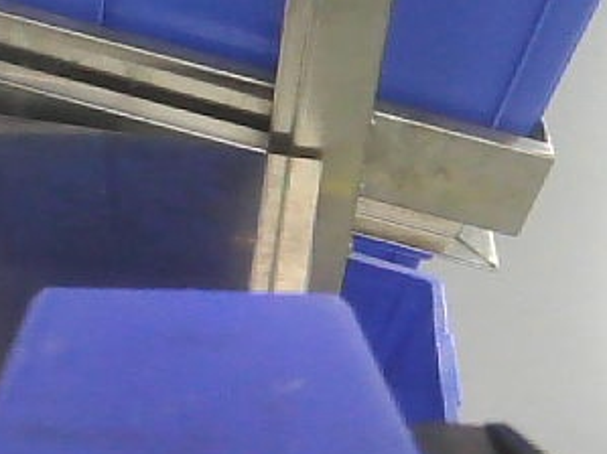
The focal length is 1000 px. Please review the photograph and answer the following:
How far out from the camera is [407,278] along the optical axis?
1.23 metres

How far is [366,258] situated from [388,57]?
1.842 feet

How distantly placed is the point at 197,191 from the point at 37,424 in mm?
523

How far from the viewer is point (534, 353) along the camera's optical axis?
67.71 inches

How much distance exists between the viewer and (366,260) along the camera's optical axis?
4.053 ft

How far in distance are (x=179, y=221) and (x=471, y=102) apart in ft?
0.80

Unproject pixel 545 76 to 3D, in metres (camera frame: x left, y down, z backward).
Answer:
(-0.161, -0.102, -0.699)

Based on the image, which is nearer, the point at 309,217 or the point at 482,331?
the point at 309,217

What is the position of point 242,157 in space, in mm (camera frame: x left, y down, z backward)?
(39, -46, -651)

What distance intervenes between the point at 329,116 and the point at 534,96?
0.497ft

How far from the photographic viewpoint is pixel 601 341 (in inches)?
69.52

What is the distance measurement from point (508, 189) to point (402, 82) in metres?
0.10

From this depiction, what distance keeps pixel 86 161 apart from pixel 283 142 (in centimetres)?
13.0

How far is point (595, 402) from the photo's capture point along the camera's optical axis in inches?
64.24

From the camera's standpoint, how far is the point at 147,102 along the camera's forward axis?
0.69 m

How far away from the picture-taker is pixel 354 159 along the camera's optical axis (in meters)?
0.66

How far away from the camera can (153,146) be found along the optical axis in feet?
2.12

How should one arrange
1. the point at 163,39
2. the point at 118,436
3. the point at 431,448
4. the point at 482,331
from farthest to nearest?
the point at 482,331 > the point at 163,39 > the point at 431,448 > the point at 118,436

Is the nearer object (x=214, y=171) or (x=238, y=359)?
(x=238, y=359)

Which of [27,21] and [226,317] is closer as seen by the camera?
[226,317]

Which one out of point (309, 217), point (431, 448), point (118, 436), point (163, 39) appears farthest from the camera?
point (163, 39)

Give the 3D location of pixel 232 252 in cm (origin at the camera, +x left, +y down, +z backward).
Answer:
(3.9, 1.4, -55.6)

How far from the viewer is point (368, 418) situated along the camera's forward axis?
91 mm
